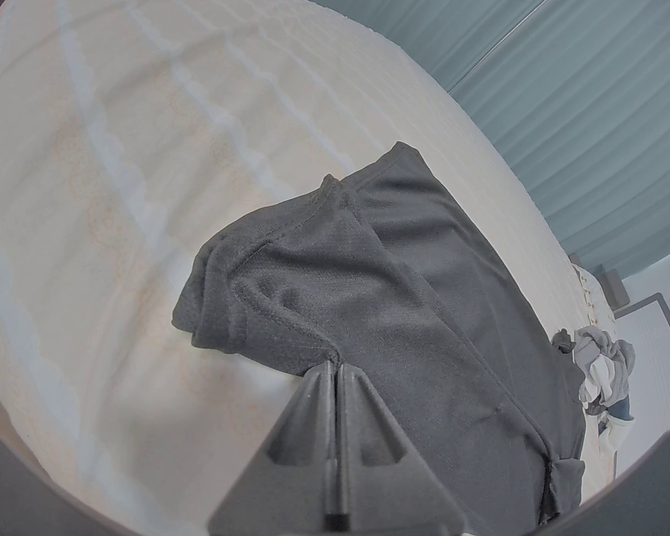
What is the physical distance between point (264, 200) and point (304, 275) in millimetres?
51

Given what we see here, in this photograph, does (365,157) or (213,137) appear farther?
(365,157)

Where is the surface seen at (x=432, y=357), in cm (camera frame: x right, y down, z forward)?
(6.2, 5.9, 14.9)

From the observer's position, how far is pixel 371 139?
240 millimetres

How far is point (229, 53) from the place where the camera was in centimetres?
17.4

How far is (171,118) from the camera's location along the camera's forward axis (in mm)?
120

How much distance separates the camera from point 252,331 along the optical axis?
0.099m

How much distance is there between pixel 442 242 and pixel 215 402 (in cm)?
21.7

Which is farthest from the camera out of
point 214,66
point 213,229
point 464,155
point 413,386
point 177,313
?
point 464,155

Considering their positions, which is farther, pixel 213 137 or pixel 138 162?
pixel 213 137

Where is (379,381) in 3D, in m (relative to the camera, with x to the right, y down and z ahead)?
(0.023, 0.061, 0.124)

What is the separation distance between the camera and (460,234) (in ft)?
0.826

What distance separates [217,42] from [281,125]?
0.135 metres

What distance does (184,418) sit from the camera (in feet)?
0.250

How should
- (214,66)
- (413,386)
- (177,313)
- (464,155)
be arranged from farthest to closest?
(464,155), (214,66), (413,386), (177,313)

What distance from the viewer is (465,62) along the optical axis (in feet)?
3.300

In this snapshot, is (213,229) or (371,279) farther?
(371,279)

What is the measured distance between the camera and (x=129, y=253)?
0.286ft

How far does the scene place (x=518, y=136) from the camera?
3.549 ft

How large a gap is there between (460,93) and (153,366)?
1.694m

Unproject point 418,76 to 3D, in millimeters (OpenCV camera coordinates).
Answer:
(286, -644, 655)

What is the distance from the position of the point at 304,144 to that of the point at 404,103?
0.324 m

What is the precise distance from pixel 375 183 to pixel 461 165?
1.009ft
